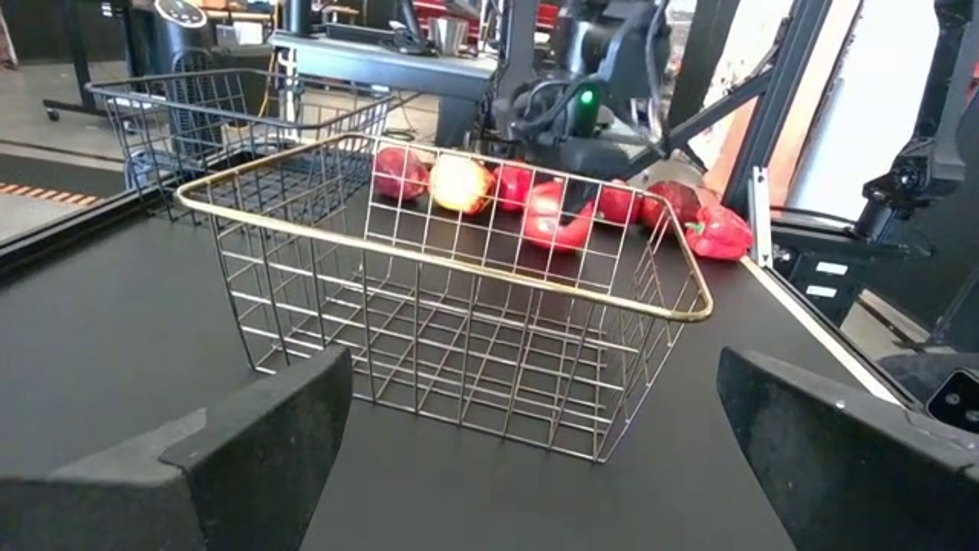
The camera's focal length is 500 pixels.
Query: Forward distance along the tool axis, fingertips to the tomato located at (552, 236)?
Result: 0.423 meters
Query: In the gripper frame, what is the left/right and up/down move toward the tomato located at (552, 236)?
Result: right 0.052 meters, then down 0.083 meters
